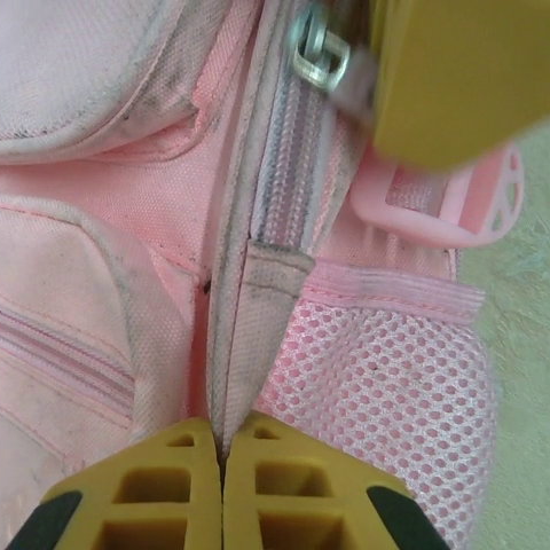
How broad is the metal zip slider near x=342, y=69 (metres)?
Approximately 0.010 meters
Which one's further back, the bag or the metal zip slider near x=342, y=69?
The bag
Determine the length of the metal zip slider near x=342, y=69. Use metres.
Approximately 0.020 meters
